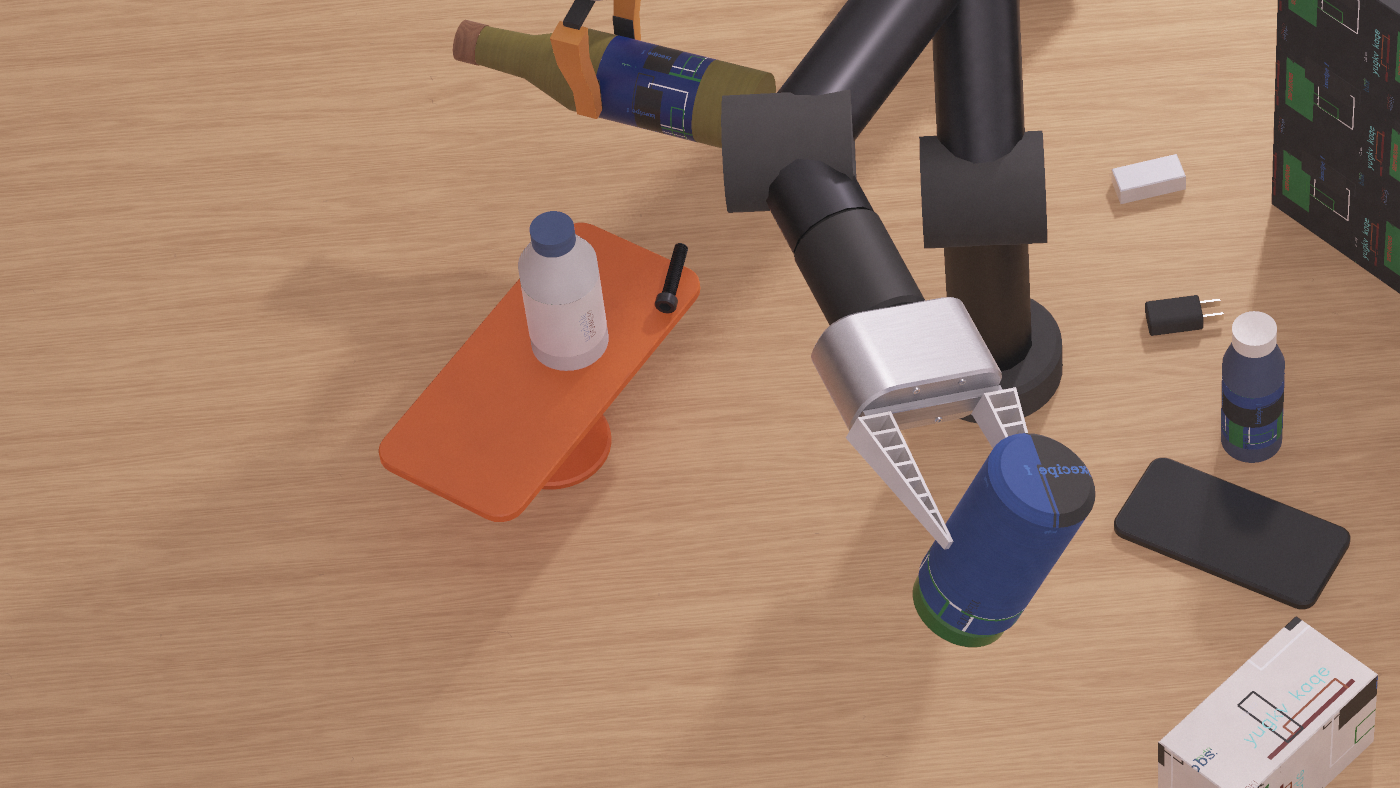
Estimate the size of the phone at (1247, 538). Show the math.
Physical span ~ 15.0 cm
Endpoints: (1131, 492), (1332, 573)
Span in the image = sqrt((1332 - 1131)**2 + (573 - 492)**2) = 217 px
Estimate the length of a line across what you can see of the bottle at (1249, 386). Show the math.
Physical span ~ 4.1 cm
Endpoints: (1222, 386), (1283, 387)
Span in the image = sqrt((1283 - 1222)**2 + (387 - 386)**2) = 61 px
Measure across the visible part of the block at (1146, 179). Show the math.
Physical span ~ 5.2 cm
Endpoints: (1114, 187), (1183, 171)
Span in the image = sqrt((1183 - 1114)**2 + (187 - 171)**2) = 71 px
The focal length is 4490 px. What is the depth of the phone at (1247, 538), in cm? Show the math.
Distance = focal length * physical span / span in the image = 4490 * 15.0 / 217 = 310.4 cm
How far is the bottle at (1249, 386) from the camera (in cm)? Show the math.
Distance = focal length * physical span / span in the image = 4490 * 4.1 / 61 = 301.8 cm
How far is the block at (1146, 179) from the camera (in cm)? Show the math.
Distance = focal length * physical span / span in the image = 4490 * 5.2 / 71 = 328.8 cm
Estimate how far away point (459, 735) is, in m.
3.00
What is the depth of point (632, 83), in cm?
315.8
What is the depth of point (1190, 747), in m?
2.86
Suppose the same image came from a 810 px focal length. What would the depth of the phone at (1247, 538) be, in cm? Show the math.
Distance = focal length * physical span / span in the image = 810 * 15.0 / 217 = 56.0 cm
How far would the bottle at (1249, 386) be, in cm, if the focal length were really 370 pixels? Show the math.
Distance = focal length * physical span / span in the image = 370 * 4.1 / 61 = 24.9 cm
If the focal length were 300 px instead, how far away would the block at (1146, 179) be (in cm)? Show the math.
Distance = focal length * physical span / span in the image = 300 * 5.2 / 71 = 22.0 cm
